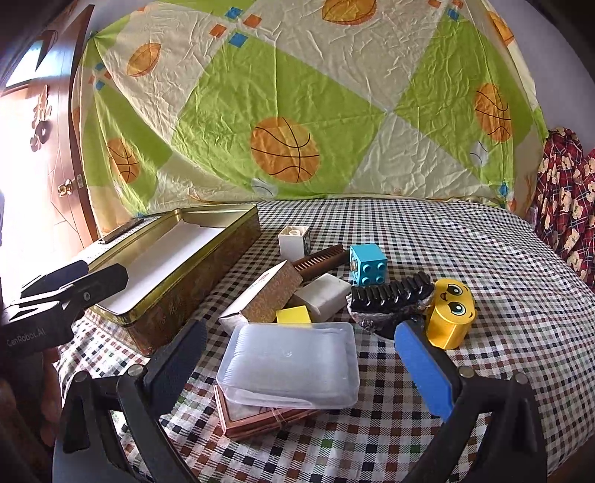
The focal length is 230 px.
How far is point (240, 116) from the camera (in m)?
0.438
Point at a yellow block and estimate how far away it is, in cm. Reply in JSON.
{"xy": [294, 316], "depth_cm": 17.0}
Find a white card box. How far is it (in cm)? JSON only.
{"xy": [260, 297], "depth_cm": 17.9}
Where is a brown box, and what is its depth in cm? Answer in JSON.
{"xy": [257, 422], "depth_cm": 10.5}
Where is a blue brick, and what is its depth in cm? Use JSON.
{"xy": [368, 262], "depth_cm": 22.6}
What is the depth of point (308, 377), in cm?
11.1
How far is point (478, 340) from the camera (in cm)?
14.7
